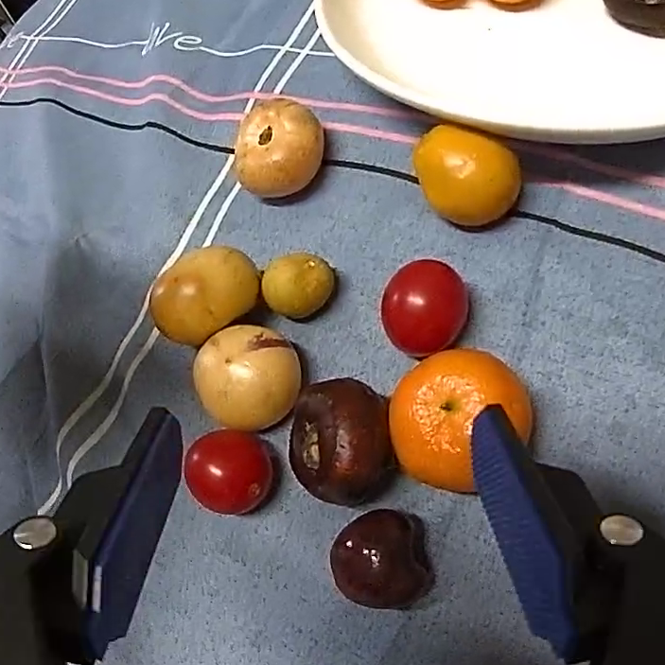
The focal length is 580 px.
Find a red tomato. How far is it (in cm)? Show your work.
Position in the image: (423, 311)
Opposite edges: (383, 327), (465, 286)
Span in pixels = √((465 − 383)² + (327 − 286)²) = 92 px
Real span ≈ 3.1 cm
Distance from the camera = focal length × real span / span in pixels = 580 × 3.1 / 92 = 19.5 cm
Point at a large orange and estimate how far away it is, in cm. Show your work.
Position in the image: (433, 405)
Opposite edges: (401, 468), (508, 367)
Span in pixels = √((508 − 401)² + (468 − 367)²) = 147 px
Real span ≈ 4.5 cm
Distance from the camera = focal length × real span / span in pixels = 580 × 4.5 / 147 = 17.8 cm
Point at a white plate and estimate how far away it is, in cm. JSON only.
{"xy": [554, 72], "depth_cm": 23.8}
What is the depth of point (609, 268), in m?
0.192
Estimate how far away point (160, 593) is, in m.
0.191
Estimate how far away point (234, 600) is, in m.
0.183
